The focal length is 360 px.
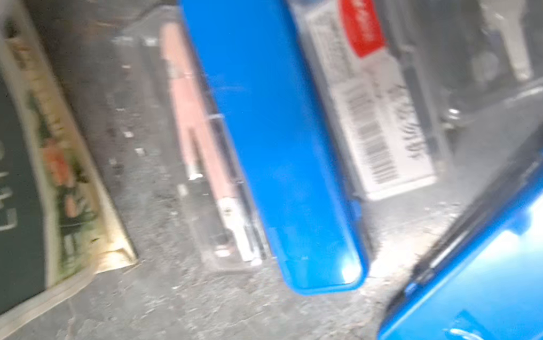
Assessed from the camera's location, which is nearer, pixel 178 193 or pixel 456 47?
pixel 456 47

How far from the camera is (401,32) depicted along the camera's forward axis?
14.5 cm

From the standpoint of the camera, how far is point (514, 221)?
12.8 cm

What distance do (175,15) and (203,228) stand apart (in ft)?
0.37

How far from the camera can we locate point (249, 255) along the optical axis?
0.21m

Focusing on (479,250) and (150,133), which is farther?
(150,133)

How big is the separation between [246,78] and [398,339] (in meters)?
0.14

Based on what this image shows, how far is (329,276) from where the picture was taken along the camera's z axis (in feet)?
0.59

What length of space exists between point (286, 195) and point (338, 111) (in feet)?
0.16

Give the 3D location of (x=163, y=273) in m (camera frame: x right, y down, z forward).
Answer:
(-0.079, 0.074, 0.276)

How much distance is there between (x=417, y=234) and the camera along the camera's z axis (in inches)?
6.55

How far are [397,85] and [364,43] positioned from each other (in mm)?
21

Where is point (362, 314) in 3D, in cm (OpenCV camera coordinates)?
(5.2, 7.7, 19.4)

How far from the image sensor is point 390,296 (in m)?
0.18

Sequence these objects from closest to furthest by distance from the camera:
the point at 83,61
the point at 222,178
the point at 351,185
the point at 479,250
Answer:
the point at 479,250
the point at 351,185
the point at 222,178
the point at 83,61

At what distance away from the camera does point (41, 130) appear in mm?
248

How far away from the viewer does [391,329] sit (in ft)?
0.55

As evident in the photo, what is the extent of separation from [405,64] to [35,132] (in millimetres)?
221

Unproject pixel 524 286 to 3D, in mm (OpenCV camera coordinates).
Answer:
(104, 44, 131)

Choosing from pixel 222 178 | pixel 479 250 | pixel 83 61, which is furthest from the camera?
pixel 83 61

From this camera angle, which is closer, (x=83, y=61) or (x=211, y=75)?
(x=211, y=75)

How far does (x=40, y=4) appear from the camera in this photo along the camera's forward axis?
25.7cm

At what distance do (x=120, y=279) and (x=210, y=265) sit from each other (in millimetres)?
111
